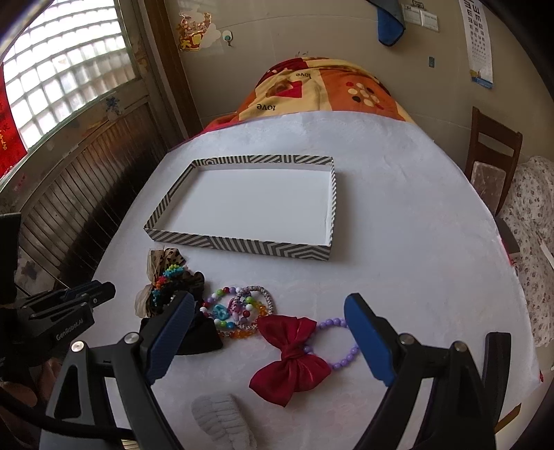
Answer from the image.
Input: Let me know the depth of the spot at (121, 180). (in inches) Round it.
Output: Around 21 inches.
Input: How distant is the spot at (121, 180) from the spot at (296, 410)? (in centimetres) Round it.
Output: Around 70 centimetres.
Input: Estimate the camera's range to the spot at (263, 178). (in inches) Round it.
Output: Around 17 inches.
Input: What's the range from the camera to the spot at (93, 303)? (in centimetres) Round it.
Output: Around 14 centimetres.
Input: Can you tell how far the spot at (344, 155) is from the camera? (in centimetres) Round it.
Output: Around 44 centimetres.
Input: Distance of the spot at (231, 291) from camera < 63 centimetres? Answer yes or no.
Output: Yes.
